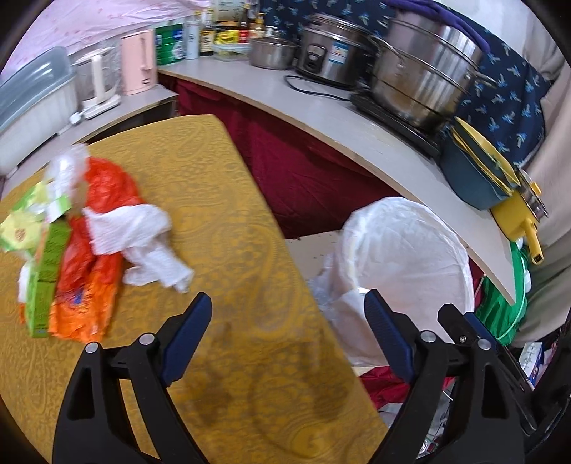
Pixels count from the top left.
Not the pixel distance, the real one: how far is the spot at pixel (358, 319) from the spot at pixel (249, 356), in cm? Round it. I'd say 12 centimetres.
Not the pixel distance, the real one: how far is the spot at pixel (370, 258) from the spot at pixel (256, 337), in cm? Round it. I'd say 31 centimetres.
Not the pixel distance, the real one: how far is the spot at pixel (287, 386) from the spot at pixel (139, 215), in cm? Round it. I'd say 22 centimetres.
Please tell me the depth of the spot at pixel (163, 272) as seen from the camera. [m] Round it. Roughly 0.19 metres from the viewpoint.
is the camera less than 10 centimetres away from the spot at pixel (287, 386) No.
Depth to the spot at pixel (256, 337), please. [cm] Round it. Looks like 20 centimetres.
